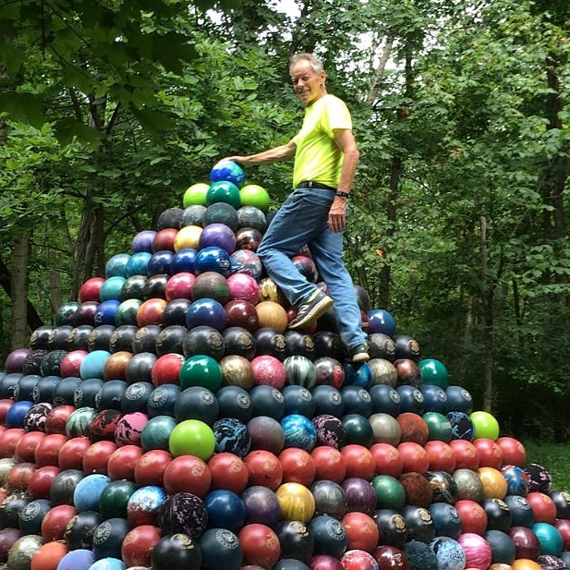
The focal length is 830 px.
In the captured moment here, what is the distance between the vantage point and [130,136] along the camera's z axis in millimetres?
10355

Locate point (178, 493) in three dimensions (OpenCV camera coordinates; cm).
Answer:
(-62, 122, 478)

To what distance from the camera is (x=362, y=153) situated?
40.7 feet

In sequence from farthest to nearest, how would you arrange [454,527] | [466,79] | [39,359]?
[466,79] > [39,359] > [454,527]

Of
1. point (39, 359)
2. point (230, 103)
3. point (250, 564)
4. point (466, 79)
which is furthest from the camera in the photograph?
point (466, 79)

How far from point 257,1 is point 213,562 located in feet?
27.9

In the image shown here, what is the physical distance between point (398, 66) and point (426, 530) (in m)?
12.4

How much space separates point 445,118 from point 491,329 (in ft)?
12.5

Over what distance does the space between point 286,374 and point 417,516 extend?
1.30 meters

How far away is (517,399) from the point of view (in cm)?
1728

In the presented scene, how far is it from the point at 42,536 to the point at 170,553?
1300 mm

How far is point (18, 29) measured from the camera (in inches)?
156

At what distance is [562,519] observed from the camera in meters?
6.66

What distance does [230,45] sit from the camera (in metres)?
12.4

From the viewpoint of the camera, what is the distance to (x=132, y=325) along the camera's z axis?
640cm

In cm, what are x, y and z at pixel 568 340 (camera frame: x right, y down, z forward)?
(512, 101, 1543)

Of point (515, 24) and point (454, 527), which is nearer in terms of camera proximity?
point (454, 527)

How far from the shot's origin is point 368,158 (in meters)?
12.6

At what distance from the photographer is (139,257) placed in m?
6.86

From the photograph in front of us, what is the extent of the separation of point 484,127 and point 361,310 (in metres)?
7.87

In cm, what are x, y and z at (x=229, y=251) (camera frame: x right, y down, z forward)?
(-43, -25, 638)

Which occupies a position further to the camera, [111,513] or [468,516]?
[468,516]

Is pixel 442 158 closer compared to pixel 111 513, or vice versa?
pixel 111 513
